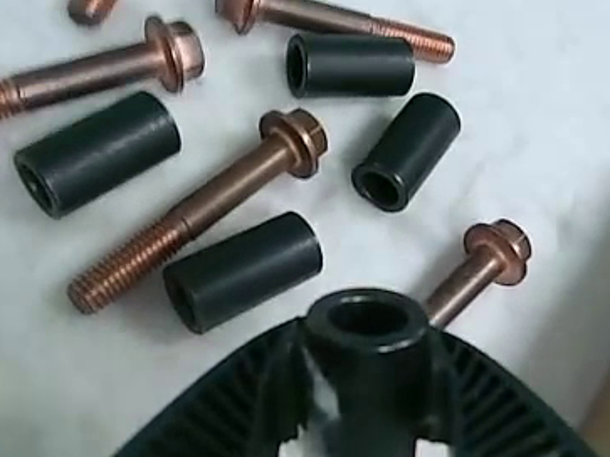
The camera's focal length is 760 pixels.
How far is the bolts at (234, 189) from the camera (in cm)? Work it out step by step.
Actual span ≈ 7.5 cm
Endpoints: (89, 313), (316, 121)
Span in the image = √((316 − 89)² + (313 − 121)²) = 297 px
Distance from the camera = focal length × actual span / span in the image = 760 × 7.5 / 297 = 19.2 cm
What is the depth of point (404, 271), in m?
0.217
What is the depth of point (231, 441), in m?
0.103
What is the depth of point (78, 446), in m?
0.164
